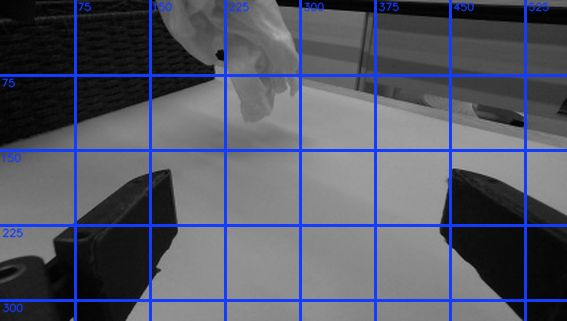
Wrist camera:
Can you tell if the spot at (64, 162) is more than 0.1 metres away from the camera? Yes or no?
yes
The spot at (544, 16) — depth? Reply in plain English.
About 0.78 metres.
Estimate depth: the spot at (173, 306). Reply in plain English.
The spot at (173, 306) sits about 0.16 metres away.
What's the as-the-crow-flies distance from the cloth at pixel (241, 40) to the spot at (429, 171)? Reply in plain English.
I get 0.22 metres.
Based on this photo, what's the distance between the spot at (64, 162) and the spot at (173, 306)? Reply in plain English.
I get 0.22 metres.
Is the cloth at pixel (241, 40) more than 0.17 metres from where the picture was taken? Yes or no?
yes
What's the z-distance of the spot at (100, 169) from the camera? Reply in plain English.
I'd say 0.28 metres.
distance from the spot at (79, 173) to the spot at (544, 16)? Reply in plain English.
About 1.11 metres.
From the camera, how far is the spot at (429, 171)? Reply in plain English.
It's about 0.28 metres away.
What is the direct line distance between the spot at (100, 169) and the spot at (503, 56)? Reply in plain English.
Roughly 1.39 metres.
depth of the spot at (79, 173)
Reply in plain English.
0.27 metres from the camera.
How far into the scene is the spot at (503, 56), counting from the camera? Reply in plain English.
About 1.12 metres.
